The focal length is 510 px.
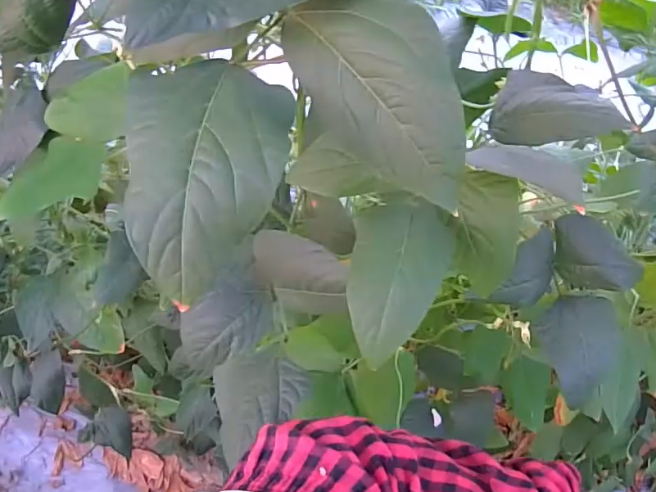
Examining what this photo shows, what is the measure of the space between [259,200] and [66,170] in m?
0.167

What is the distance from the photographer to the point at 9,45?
12.31 inches

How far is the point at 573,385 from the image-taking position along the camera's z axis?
341mm

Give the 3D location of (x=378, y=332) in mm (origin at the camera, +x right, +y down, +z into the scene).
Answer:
(28, 49, 280)

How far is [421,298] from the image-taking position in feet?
0.922

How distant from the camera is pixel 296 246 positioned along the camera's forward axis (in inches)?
14.19

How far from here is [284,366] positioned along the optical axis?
37.7 cm

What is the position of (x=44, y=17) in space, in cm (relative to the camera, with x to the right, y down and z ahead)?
(-21.2, -16.3, 30.0)

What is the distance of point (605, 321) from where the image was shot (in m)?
0.349

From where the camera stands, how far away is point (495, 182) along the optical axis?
301 mm

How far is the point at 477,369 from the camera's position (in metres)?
0.648

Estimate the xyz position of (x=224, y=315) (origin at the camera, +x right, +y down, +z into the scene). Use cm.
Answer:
(-8.4, 5.6, 39.8)

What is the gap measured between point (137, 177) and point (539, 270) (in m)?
0.315

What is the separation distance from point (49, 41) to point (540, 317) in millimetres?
446

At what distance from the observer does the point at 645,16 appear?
0.380m

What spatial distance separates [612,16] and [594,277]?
0.832 ft
